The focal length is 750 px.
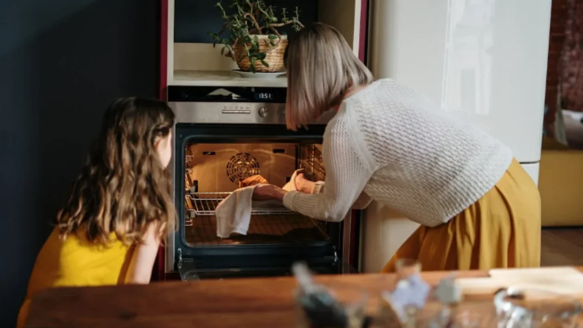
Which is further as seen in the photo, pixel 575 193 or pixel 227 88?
pixel 575 193

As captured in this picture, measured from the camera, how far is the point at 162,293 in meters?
1.33

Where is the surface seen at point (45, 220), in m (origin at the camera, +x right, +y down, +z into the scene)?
(-0.99, 0.23, 3.04)

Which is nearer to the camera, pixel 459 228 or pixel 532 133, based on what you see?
pixel 459 228

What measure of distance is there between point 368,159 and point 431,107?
0.77ft

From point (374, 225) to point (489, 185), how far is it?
60 cm

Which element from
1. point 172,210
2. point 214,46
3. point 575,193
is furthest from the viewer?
point 575,193

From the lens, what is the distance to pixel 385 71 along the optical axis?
2424mm

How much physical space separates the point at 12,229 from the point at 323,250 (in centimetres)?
130

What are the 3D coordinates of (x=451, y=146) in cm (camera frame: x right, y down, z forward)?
(42, -5, 197)

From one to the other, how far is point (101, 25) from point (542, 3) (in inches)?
65.0

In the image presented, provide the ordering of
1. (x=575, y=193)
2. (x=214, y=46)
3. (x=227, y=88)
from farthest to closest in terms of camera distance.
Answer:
(x=575, y=193), (x=214, y=46), (x=227, y=88)

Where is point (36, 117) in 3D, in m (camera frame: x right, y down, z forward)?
(-1.01, -0.18, 2.97)

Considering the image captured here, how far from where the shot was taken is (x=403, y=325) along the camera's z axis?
0.97 m

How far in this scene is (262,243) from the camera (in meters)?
2.58

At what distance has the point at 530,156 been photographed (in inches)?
101

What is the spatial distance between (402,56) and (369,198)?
0.47m

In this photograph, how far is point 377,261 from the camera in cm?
254

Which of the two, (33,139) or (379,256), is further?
(33,139)

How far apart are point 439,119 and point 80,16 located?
161cm

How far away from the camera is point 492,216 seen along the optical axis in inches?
79.4

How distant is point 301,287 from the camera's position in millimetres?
913

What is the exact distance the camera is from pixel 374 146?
1.96 m
